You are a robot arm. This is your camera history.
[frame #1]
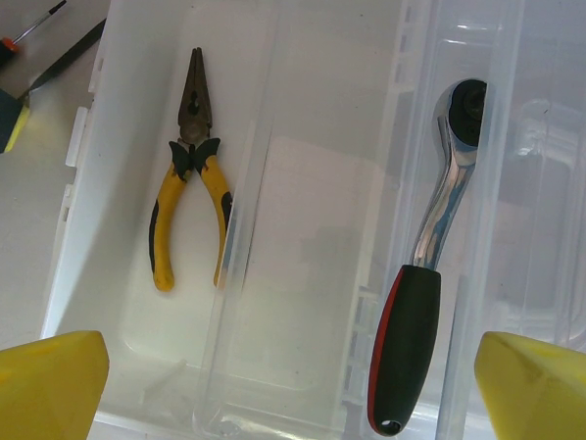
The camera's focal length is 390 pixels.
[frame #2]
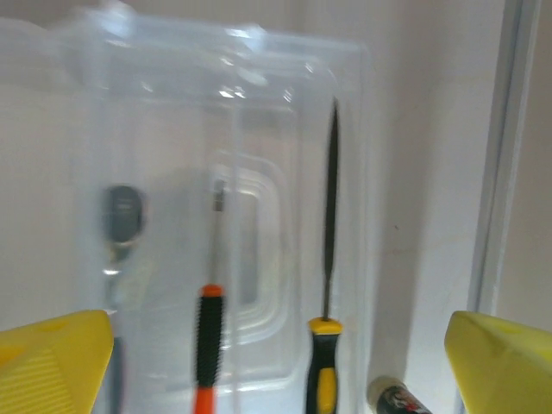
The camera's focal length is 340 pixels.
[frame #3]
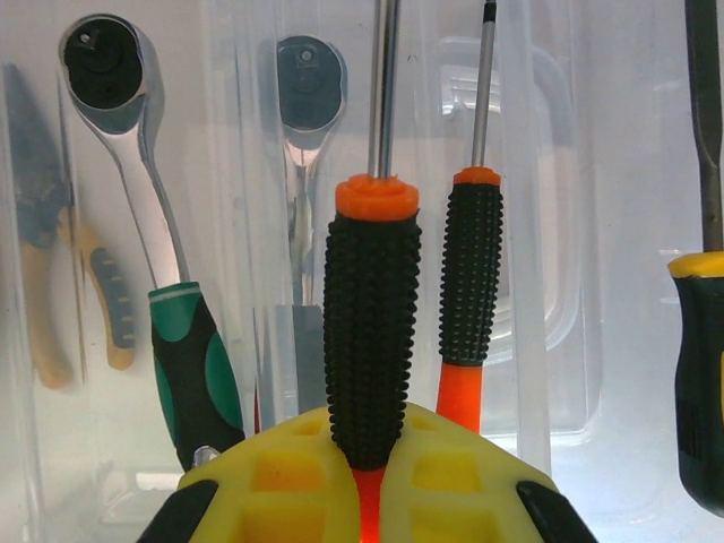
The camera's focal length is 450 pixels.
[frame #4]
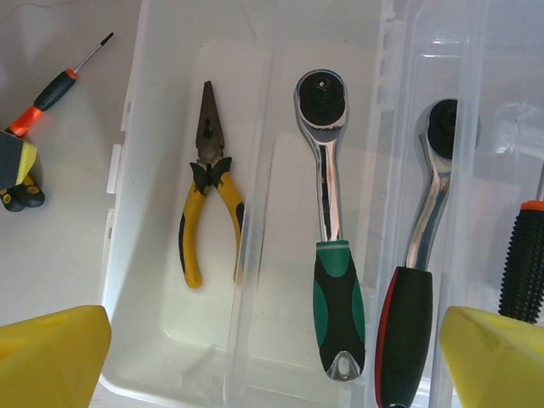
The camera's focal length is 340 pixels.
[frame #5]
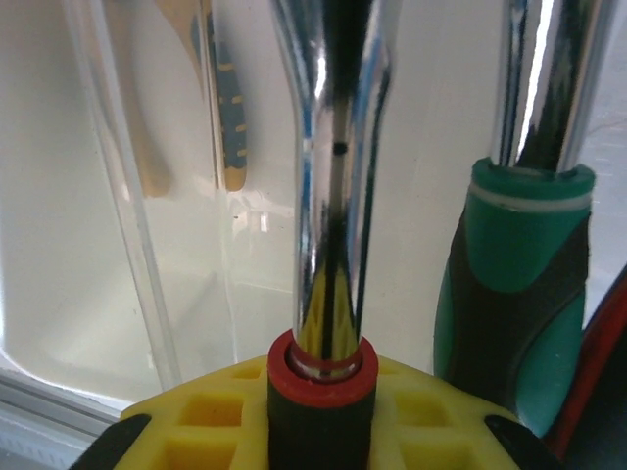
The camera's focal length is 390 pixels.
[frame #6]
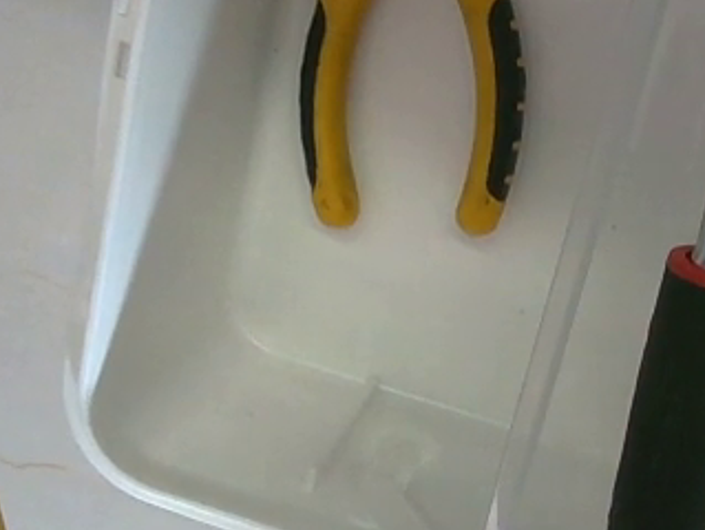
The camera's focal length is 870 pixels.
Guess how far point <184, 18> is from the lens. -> It's roughly 18.0 cm from the lens.
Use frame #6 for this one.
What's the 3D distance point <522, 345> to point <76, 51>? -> Just about 15.2 cm.
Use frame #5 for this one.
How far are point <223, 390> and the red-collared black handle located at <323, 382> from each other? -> Roughly 2.2 cm.
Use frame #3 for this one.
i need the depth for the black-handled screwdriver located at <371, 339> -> About 6.6 cm.
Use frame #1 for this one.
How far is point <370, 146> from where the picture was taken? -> The depth is 24.8 cm.
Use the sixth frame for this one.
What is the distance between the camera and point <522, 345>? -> Estimated at 23.7 cm.
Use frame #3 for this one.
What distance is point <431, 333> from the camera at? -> 22.2 cm, roughly.
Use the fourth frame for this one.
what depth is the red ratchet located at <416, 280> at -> Around 15.6 cm.
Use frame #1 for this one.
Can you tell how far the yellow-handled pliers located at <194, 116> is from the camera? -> Roughly 25.2 cm from the viewpoint.
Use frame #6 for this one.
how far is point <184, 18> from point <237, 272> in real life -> Around 9.0 cm, point to point.
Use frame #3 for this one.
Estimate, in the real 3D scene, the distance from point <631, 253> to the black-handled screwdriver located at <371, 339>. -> Estimated: 19.8 cm.
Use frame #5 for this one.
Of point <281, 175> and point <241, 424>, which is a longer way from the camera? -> That would be point <281, 175>.
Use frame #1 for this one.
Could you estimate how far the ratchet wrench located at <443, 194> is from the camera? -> Maybe 16.1 cm.
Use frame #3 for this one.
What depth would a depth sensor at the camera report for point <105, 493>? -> Looks like 23.6 cm.
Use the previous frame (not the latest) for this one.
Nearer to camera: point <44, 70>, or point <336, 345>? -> Point <336, 345>, it seems.
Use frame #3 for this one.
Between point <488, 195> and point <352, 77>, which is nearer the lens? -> Point <488, 195> is the nearer one.
